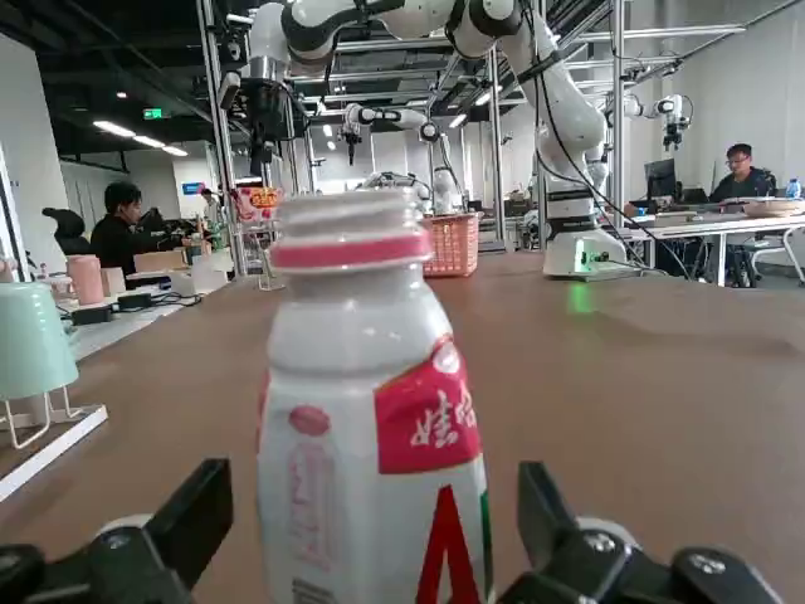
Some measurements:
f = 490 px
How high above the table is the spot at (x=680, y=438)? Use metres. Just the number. 0.000
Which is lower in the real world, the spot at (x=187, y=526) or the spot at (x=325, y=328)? spot at (x=187, y=526)
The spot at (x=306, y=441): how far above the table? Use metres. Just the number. 0.136
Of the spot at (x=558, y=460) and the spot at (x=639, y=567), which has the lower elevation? spot at (x=558, y=460)
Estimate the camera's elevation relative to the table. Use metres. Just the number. 0.191
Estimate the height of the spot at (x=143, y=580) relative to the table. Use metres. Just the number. 0.131
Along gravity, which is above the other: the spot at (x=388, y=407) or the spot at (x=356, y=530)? spot at (x=388, y=407)
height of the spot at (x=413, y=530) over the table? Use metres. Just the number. 0.113
